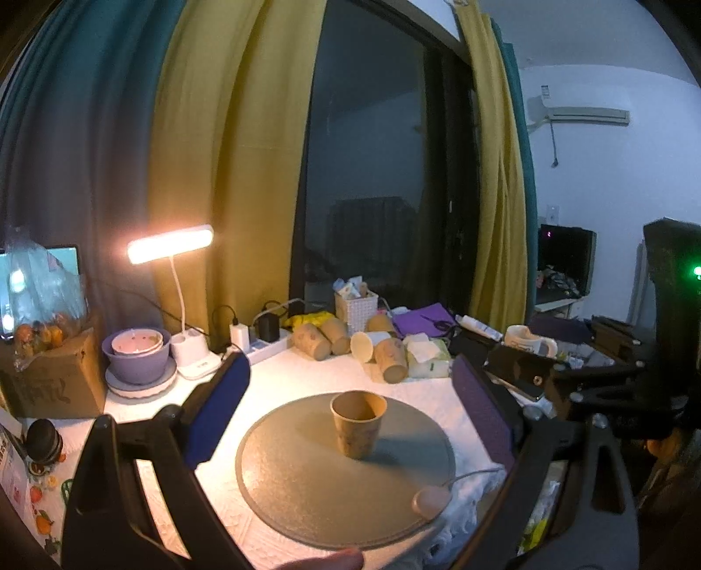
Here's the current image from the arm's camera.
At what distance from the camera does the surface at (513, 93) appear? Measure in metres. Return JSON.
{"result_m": 0.978}

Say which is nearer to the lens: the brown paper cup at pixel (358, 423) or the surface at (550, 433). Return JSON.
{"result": "surface at (550, 433)"}

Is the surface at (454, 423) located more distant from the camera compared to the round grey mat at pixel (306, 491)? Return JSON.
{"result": true}

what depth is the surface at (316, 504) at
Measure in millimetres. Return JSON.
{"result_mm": 237}

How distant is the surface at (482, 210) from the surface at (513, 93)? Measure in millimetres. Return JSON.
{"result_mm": 767}

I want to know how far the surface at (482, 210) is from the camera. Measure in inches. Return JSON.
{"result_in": 43.3}

